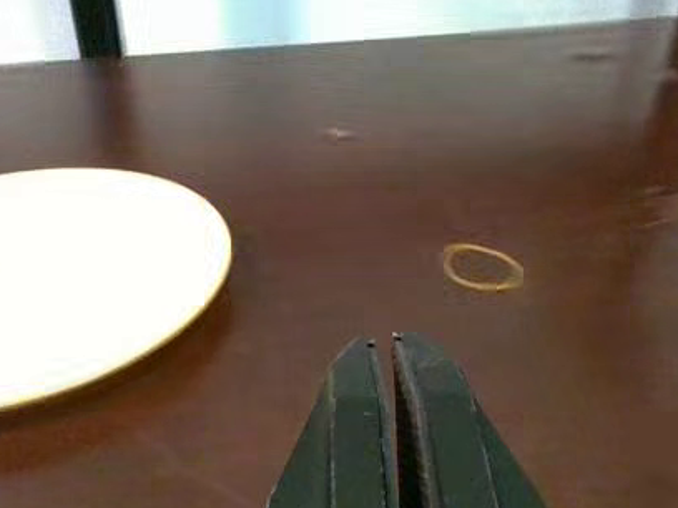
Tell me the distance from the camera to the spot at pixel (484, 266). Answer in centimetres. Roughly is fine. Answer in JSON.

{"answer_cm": 33}

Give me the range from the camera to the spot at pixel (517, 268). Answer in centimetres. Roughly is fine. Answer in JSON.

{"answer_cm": 33}

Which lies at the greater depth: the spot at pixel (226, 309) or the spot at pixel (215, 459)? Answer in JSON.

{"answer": "spot at pixel (226, 309)"}

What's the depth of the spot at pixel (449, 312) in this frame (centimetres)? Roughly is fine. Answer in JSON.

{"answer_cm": 30}

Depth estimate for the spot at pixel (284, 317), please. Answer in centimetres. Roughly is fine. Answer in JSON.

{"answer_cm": 29}

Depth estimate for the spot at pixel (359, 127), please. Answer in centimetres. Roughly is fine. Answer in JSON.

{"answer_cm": 49}

